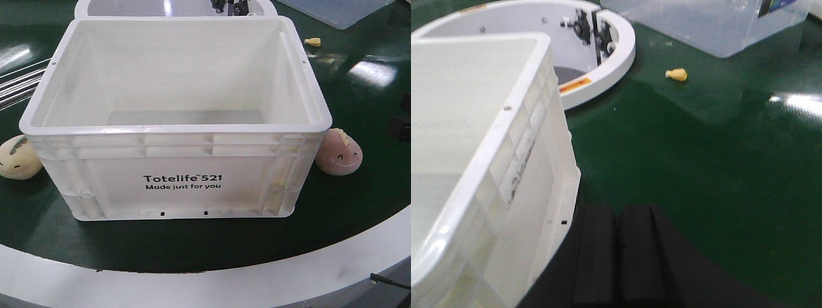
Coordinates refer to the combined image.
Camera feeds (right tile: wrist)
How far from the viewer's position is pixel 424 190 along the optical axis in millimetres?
459

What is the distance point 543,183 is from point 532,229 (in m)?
0.06

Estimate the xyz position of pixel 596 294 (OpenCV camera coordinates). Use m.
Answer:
(-0.005, 0.034, 0.073)

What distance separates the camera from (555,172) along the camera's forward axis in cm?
43.2

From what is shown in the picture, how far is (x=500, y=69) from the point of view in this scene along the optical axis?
1.189 feet

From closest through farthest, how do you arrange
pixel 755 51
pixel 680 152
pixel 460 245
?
pixel 460 245, pixel 680 152, pixel 755 51

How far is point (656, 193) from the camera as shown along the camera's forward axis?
44.7 centimetres

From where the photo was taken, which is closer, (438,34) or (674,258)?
(674,258)

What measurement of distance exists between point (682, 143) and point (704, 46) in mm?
350

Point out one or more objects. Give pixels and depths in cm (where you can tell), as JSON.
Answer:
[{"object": "clear bin", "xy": [713, 26]}, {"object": "yellow peg", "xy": [676, 75], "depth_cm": 66.7}]

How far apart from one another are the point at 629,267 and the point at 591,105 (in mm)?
553

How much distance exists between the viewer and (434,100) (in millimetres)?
402

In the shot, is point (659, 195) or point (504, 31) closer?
point (659, 195)

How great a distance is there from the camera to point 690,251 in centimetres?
8.6

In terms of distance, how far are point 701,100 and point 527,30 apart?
2.332 ft

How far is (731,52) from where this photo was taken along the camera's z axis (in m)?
0.73

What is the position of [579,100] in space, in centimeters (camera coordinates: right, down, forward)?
(-7.5, -8.4, 61.3)

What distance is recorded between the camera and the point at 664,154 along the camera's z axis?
1.654 ft
